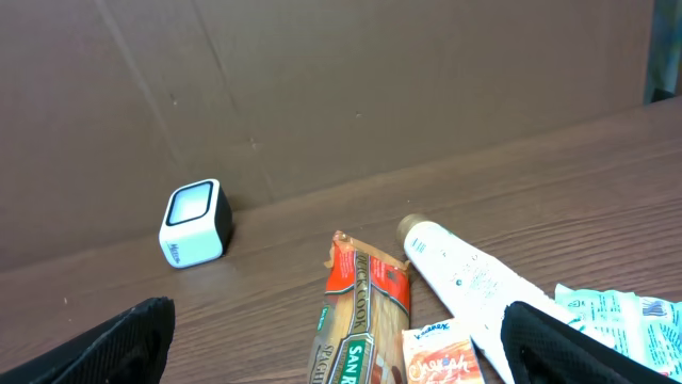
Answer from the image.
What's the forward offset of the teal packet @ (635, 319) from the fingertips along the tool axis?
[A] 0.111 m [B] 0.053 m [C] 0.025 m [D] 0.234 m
A
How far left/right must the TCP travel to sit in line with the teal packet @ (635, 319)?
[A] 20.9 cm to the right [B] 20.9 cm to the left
A
